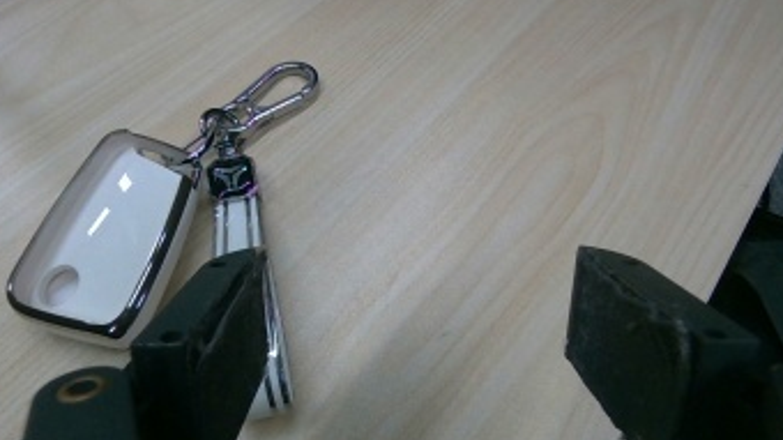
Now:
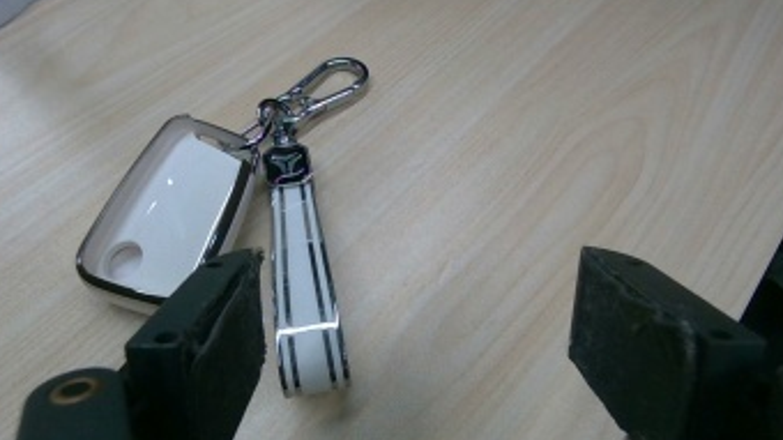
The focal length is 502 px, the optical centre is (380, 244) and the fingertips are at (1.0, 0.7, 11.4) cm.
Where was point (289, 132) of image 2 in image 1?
[235, 142]
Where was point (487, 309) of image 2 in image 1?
[439, 321]
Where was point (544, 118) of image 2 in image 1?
[500, 117]
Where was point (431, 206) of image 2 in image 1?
[383, 214]
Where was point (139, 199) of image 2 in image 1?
[76, 220]
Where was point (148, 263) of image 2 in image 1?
[86, 288]
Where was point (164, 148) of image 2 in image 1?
[103, 165]
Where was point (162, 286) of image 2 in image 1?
[100, 313]
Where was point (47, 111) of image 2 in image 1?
out of view
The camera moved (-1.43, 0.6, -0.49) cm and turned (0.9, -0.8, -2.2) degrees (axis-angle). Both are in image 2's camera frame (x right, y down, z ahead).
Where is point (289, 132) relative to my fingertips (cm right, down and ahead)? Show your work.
Match in image 1: (235, 142)
Lens distortion: small
Corrected for the turn = (235, 142) rotated by (-0.9, 0.8, 2.2) degrees = (247, 145)
Disparity in x = 247 - 289 = -42 px
Pixels from centre = 247 - 380 = -133 px
Depth = (focal length * move right - pixels from centre * move ahead) / disparity = (502 * (-1.43) - (-133) * (-0.49)) / (-42) = (-717.86 - 65.17) / (-42) = -783.03 / (-42) = 18.6 cm
Right of the camera = (x - centre x) * depth / focal length = (289 - 380) * 18.6 / 502 = -3.4 cm
Down from the camera = (y - centre y) * depth / focal length = (132 - 244) * 18.6 / 502 = -4.1 cm
Offset = (right, down, depth) - fingertips = (-3.4, -4.1, 18.6) - (1.0, 0.7, 11.4) = (-4.4, -4.8, 7.2) cm
Would closing now pinch that exact spot? no
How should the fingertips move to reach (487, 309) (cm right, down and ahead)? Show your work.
Match in image 1: (439, 321)
Lens distortion: small
Corrected for the turn = (439, 321) rotated by (-0.9, 0.8, 2.2) degrees = (443, 332)
Disparity in x = 443 - 487 = -44 px
Pixels from centre = 443 - 380 = 63 px
Depth = (focal length * move right - pixels from centre * move ahead) / disparity = (502 * (-1.43) - 63 * (-0.49)) / (-44) = (-717.86 - (-30.87)) / (-44) = -686.99 / (-44) = 15.6 cm
Right of the camera = (x - centre x) * depth / focal length = (487 - 380) * 15.6 / 502 = 3.3 cm
Down from the camera = (y - centre y) * depth / focal length = (309 - 244) * 15.6 / 502 = 2.0 cm
Offset = (right, down, depth) - fingertips = (3.3, 2.0, 15.6) - (1.0, 0.7, 11.4) = (2.3, 1.3, 4.2) cm
Would closing now pinch that exact spot? no
